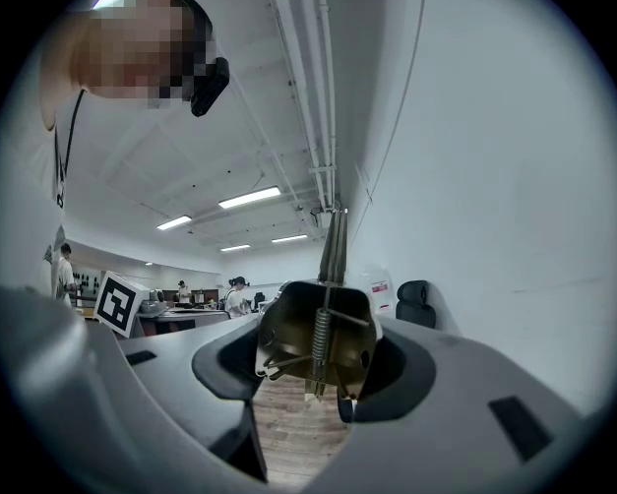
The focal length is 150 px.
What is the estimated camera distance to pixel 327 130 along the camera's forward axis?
1379mm

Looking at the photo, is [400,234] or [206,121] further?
[206,121]

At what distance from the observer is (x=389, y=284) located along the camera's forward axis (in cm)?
156.9

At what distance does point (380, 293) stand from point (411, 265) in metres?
0.638

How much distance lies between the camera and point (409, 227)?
3.251ft

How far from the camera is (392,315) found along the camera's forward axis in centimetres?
143.1

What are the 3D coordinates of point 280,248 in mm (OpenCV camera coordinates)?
(-1175, 64, 6302)

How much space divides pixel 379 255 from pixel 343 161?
206.7 centimetres

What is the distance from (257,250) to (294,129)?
5072mm

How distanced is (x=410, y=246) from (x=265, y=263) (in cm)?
587.2

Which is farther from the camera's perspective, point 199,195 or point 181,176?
point 199,195

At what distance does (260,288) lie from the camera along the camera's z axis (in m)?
6.126

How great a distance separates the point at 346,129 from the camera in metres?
1.965

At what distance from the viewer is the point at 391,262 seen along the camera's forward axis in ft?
4.903

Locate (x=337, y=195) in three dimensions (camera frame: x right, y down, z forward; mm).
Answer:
(789, -1432, 3959)

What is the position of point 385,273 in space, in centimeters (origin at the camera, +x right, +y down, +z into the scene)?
(89.6, 30.9, 162.1)

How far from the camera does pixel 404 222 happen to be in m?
1.058

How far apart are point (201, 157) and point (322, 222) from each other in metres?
3.488

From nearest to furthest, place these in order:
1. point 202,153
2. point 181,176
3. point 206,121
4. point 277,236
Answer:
point 206,121, point 202,153, point 181,176, point 277,236

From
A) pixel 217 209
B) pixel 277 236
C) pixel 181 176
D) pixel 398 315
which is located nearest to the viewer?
pixel 398 315

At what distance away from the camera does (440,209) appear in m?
0.624

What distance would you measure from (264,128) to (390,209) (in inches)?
98.46

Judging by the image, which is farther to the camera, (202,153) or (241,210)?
(241,210)
